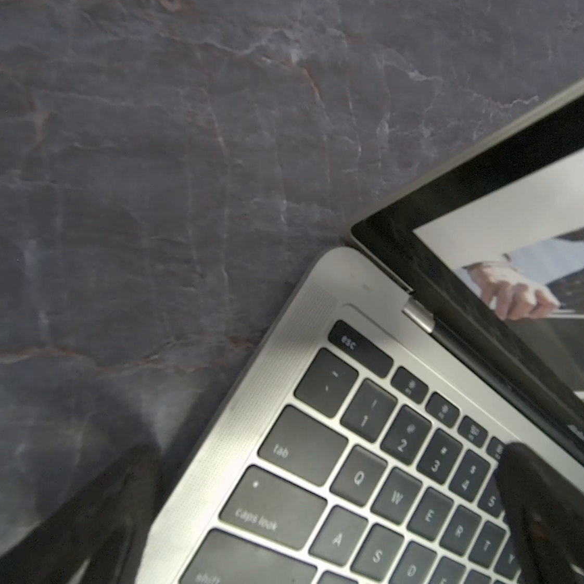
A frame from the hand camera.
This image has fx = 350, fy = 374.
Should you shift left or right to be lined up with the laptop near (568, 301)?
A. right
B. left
A. right
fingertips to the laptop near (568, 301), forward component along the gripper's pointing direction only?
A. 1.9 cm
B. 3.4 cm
A. 1.9 cm
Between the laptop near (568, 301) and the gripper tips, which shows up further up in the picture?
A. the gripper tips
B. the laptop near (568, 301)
B. the laptop near (568, 301)
